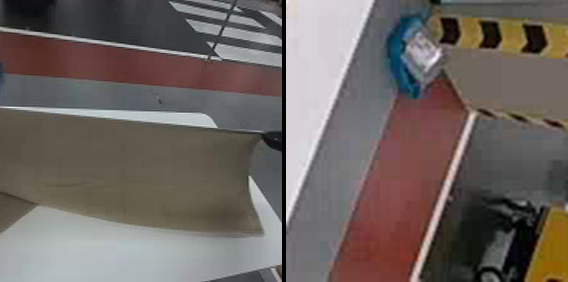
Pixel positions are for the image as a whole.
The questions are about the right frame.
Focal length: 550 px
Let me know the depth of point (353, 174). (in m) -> 2.238 m
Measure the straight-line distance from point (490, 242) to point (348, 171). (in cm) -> 232.7 cm
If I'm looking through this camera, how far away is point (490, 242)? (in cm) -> 428.7 cm
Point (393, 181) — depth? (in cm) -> 261.6 cm
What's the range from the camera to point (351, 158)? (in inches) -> 86.6 in
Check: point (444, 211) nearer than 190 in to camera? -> Yep
